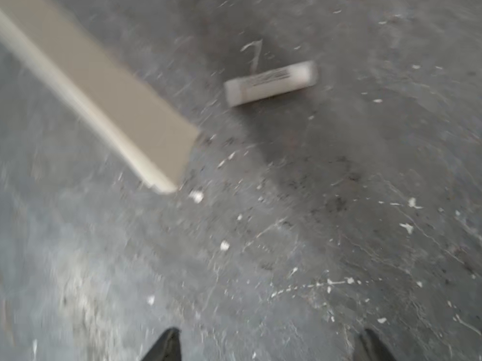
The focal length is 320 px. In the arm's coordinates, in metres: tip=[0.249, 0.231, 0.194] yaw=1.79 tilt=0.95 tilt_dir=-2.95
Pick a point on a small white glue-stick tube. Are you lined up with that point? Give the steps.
Small white glue-stick tube: at (271, 83)
Spot straight below the gripper: (257, 340)
Error right in the picture ≈ 0.012 m
Error up in the picture ≈ 0.222 m
Picture right, in the arm's axes = (cos(yaw), sin(yaw)) = (cos(1.79), sin(1.79)) = (-0.217, 0.976)
Picture up, in the arm's axes = (-sin(yaw), cos(yaw)) = (-0.976, -0.217)
Move = error right × picture right + error up × picture up = 0.012 × (-0.217, 0.976) + 0.222 × (-0.976, -0.217) = (-0.219, -0.036) m
Goal = tip + move = (0.249, 0.231) + (-0.219, -0.036) = (0.030, 0.195) m
Distance to move = √((-0.219)² + (-0.036)²) = 0.222 m
Lined up (within 0.02 m)? 0.222 ≥ 0.02, so no
